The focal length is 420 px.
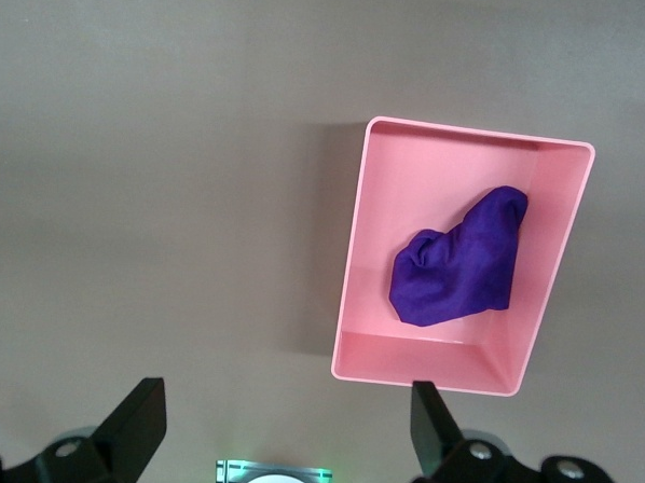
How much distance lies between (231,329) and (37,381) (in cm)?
33.5

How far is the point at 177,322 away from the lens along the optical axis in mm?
620

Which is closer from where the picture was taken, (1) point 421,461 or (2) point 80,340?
(1) point 421,461

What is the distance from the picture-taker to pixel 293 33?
19.11 inches

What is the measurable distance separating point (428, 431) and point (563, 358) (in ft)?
2.027

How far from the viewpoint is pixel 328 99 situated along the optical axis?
1.673 feet

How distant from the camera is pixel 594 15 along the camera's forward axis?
475 mm

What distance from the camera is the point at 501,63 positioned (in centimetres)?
49.3

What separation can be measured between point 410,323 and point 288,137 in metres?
0.296

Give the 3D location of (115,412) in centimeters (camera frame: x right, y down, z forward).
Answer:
(-6.2, 5.1, 12.4)

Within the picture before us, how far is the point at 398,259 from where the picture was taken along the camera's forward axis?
576mm

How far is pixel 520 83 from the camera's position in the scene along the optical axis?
500 millimetres

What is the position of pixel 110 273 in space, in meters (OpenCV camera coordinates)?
(-0.303, 0.045, 0.593)

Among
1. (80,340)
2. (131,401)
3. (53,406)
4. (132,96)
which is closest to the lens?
(131,401)

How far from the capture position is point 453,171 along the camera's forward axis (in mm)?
538

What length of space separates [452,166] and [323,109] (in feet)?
0.592

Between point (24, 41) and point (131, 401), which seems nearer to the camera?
point (131, 401)

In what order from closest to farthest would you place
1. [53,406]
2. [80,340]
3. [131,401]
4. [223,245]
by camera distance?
1. [131,401]
2. [223,245]
3. [80,340]
4. [53,406]

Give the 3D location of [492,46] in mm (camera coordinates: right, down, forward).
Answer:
(200, -230, 488)

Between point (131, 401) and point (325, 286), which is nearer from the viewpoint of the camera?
point (131, 401)

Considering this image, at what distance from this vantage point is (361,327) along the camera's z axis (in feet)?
2.024

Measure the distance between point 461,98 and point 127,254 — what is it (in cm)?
48.9

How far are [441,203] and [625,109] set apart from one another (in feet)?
0.807
